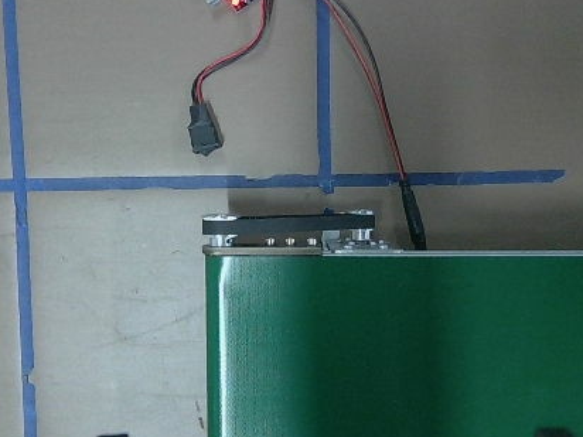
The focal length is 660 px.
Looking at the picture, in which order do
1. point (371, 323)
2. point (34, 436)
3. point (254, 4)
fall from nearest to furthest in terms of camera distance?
point (371, 323) < point (254, 4) < point (34, 436)

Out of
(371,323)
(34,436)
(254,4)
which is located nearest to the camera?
(371,323)

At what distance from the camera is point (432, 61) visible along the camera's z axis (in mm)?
505

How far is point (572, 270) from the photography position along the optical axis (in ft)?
1.464

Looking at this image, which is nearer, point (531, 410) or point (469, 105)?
point (531, 410)

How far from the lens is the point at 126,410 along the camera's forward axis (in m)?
0.528

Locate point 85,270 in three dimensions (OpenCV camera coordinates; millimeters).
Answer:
(-163, 41, 517)

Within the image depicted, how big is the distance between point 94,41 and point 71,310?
0.694ft

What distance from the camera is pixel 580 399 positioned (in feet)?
1.494

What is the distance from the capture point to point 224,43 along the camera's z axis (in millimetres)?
500

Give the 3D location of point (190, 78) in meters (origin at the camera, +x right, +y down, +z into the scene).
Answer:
(-0.078, -0.108, 0.503)

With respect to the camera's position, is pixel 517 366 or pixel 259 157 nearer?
pixel 517 366

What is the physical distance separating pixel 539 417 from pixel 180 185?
30.9 centimetres

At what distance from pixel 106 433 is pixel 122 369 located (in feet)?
0.180

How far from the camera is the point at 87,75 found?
0.501 m

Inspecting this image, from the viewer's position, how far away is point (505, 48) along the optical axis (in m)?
0.505

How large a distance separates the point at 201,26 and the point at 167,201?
0.138 meters

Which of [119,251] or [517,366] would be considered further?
[119,251]

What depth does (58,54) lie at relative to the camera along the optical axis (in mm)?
499

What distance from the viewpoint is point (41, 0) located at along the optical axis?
0.495m

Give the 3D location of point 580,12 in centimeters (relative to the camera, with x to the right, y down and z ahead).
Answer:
(22.0, -15.7, 50.3)

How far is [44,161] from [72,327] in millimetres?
133

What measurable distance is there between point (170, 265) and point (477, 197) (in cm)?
24.7
